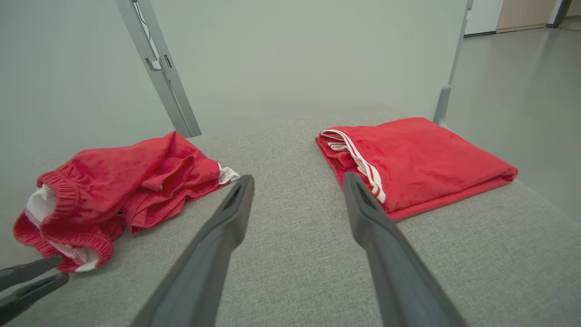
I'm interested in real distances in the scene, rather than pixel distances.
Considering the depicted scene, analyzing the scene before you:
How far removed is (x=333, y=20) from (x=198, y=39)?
410mm

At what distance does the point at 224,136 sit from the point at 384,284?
17.13 inches

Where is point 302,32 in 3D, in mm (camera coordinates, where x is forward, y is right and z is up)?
(679, 40, 398)

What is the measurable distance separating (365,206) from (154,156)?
25.6 centimetres

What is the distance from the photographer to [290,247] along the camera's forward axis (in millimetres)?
229

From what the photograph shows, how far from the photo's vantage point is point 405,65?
81.0 cm

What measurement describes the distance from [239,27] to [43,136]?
0.711 meters

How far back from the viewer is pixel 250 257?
22.6 centimetres

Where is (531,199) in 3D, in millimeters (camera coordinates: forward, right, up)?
(248, 284, -43)

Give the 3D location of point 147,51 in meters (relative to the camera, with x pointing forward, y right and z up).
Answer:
(0.620, -0.401, 0.315)

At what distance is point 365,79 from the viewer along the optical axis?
31.74 inches

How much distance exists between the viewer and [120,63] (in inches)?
24.45

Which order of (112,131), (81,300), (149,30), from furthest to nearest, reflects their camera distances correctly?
(112,131) > (149,30) > (81,300)

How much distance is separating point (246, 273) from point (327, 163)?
0.604 ft

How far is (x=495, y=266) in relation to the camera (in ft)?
0.634

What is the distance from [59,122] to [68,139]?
0.193 ft

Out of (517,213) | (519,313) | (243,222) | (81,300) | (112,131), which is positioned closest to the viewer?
(243,222)

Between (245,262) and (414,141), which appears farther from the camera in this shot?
(414,141)

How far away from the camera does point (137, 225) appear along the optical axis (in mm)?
245

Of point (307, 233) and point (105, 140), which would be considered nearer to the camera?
point (307, 233)

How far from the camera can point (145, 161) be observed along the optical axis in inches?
10.02

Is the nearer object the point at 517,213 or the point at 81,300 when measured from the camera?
the point at 81,300

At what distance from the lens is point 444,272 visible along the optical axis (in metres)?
0.194
